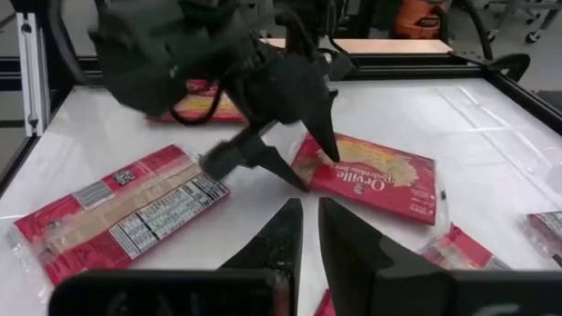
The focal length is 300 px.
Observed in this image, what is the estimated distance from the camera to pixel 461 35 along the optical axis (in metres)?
3.094

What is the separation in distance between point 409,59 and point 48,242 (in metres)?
0.604

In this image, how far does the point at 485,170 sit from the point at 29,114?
1.876ft

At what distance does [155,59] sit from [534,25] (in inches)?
179.01

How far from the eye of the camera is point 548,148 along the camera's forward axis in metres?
0.412

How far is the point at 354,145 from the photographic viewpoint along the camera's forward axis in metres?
0.363

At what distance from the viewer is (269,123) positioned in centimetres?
26.8

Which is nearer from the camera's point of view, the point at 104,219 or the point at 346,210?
the point at 346,210

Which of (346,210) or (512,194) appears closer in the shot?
(346,210)

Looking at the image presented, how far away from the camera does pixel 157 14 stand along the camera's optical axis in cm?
18.8

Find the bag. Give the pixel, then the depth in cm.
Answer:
[369,179], 32.3 cm

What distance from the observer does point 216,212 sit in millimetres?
291

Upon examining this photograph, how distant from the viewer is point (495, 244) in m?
0.290

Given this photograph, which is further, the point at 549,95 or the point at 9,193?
the point at 549,95

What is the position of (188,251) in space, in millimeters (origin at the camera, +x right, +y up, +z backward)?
(-81, -83, -258)

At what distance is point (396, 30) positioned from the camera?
281.6 centimetres

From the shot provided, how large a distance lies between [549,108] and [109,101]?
26.50 inches

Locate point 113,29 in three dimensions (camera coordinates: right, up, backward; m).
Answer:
(-0.104, 0.080, -0.181)
